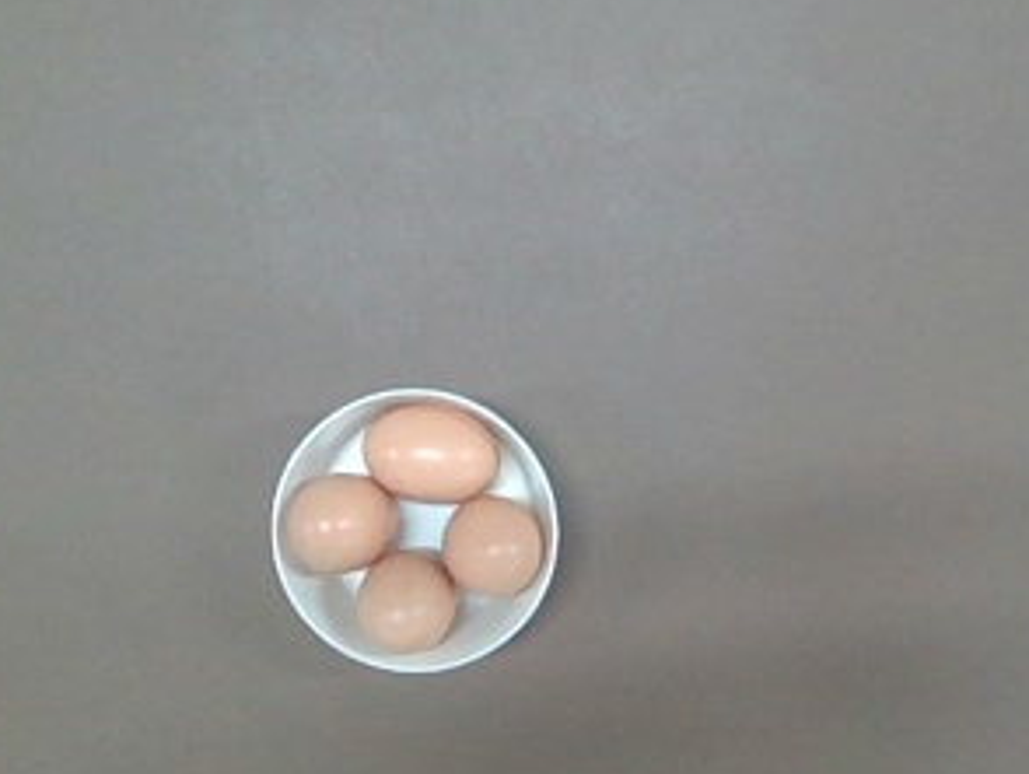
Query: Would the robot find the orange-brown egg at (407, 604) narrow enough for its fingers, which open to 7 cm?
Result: Yes.
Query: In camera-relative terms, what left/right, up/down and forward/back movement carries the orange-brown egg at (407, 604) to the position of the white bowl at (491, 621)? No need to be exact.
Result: 3 cm to the right, 1 cm down and 1 cm forward.
